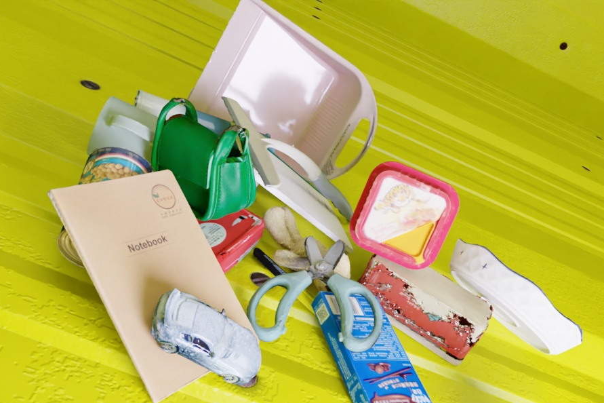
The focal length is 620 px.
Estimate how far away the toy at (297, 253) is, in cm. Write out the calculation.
Edges: (263, 220), (350, 274)
True size across the view: about 13.1 cm
Size in the image = sqrt((350 - 263)^2 + (274 - 220)^2) = 102 px
Distance from the camera = focal length * true size / size in the image = 620 * 13.1 / 102 = 79.6 cm
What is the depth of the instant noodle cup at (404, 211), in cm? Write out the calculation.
Edges: (360, 196), (447, 234)
True size across the view: about 12.3 cm
Size in the image = sqrt((447 - 360)^2 + (234 - 196)^2) = 95 px
Distance from the camera = focal length * true size / size in the image = 620 * 12.3 / 95 = 80.3 cm
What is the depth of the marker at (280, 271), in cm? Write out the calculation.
Edges: (254, 248), (309, 300)
True size across the view: about 9.2 cm
Size in the image = sqrt((309 - 254)^2 + (300 - 248)^2) = 76 px
Distance from the camera = focal length * true size / size in the image = 620 * 9.2 / 76 = 75.1 cm
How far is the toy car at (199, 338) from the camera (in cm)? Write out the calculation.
Edges: (154, 311), (260, 364)
True size across the view: about 11.0 cm
Size in the image = sqrt((260 - 154)^2 + (364 - 311)^2) = 119 px
Distance from the camera = focal length * true size / size in the image = 620 * 11.0 / 119 = 57.3 cm
